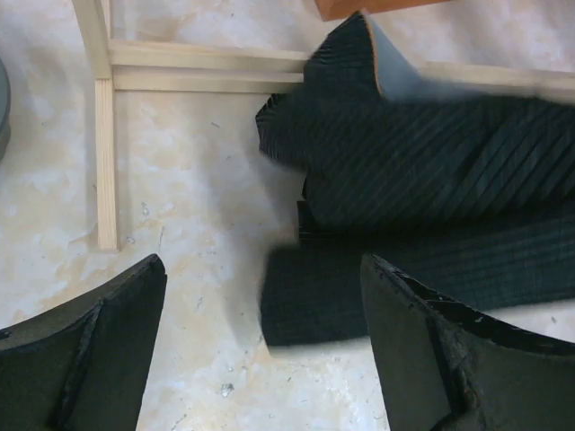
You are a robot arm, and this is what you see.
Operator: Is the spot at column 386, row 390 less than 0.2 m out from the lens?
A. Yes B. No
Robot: A. Yes
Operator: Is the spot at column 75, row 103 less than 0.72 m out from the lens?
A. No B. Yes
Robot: B. Yes
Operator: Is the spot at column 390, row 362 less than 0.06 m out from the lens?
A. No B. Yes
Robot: A. No
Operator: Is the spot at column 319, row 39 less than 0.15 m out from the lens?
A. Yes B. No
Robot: B. No
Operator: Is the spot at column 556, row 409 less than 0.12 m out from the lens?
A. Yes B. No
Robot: A. Yes
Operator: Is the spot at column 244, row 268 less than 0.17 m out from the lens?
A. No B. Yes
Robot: A. No
